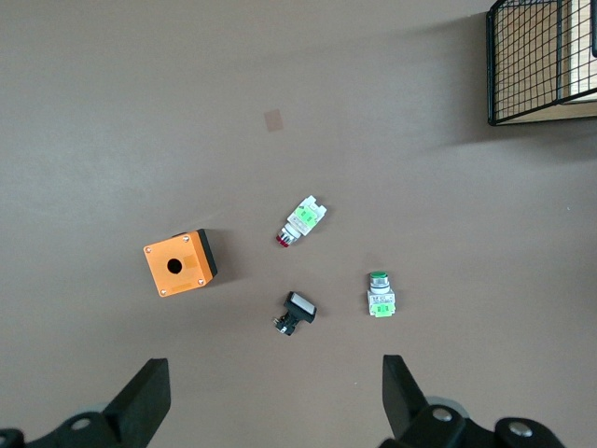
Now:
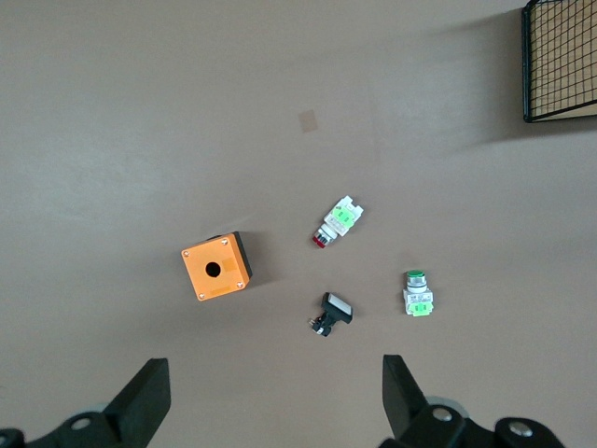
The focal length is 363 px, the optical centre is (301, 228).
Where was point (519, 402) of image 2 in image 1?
[481, 405]
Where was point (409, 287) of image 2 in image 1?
[373, 288]
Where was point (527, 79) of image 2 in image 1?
[491, 83]
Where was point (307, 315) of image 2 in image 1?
[270, 314]
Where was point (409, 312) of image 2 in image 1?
[371, 312]
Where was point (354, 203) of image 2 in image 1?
[317, 203]
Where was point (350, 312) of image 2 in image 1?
[313, 311]
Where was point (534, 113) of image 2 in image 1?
[498, 116]
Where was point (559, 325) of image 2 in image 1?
[522, 329]
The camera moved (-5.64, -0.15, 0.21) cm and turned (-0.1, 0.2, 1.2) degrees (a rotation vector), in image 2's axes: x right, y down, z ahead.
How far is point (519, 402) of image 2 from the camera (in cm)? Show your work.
Match in image 1: (481, 405)
Lens distortion: small
Without the rotation = (481, 405) rotated by (0.1, -0.2, -1.2) degrees = (483, 400)
Shift in x = 483 − 519 = -36 px
Pixels from centre = 483 − 301 = 182 px
Depth = (focal length × move right − pixels from centre × move ahead) ÷ shift = (363 × (-5.64) − 182 × 0.21) ÷ (-36) = (-2047.32 − 38.22) ÷ (-36) = -2085.54 ÷ (-36) = 57.9 cm
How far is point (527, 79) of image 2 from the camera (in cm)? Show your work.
Match in image 1: (491, 83)
Lens distortion: small
Without the rotation = (491, 83) rotated by (0.1, -0.2, -1.2) degrees = (486, 79)
Shift in x = 486 − 527 = -41 px
Pixels from centre = 486 − 301 = 185 px
Depth = (focal length × move right − pixels from centre × move ahead) ÷ shift = (363 × (-5.64) − 185 × 0.21) ÷ (-41) = (-2047.32 − 38.85) ÷ (-41) = -2086.17 ÷ (-41) = 50.9 cm
